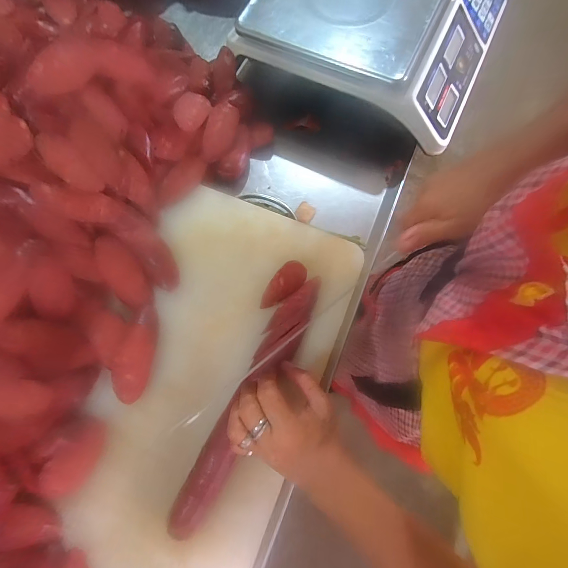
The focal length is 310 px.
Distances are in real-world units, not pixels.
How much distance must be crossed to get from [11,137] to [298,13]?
36.4 cm

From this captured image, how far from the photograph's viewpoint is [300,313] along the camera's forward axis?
340 millimetres

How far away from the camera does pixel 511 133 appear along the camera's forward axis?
67.84 inches

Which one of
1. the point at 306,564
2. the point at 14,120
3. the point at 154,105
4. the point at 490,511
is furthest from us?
the point at 306,564

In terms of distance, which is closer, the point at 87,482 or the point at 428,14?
the point at 87,482

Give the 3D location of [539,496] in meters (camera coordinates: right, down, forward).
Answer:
(0.122, 0.102, 0.149)

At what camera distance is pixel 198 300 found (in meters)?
0.383

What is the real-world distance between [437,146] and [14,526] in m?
0.629

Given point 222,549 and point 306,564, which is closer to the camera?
point 222,549

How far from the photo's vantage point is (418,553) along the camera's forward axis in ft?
0.835

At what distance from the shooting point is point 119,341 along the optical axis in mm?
353

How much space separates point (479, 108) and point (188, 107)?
1.833 meters

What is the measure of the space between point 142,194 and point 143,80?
0.143 meters

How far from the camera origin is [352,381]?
0.571 metres

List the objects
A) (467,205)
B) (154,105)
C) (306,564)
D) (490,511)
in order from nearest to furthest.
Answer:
1. (490,511)
2. (467,205)
3. (154,105)
4. (306,564)

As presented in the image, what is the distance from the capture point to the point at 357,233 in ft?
1.389

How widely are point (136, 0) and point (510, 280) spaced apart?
2.411ft

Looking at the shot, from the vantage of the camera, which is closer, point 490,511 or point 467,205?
point 490,511

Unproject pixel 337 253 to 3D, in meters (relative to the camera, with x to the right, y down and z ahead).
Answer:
(0.067, -0.039, 0.393)

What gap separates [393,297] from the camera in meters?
0.392

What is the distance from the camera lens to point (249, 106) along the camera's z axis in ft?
1.446

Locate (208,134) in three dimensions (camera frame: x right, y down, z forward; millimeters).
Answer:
(-100, -200, 415)

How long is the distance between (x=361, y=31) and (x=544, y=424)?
1.476 feet
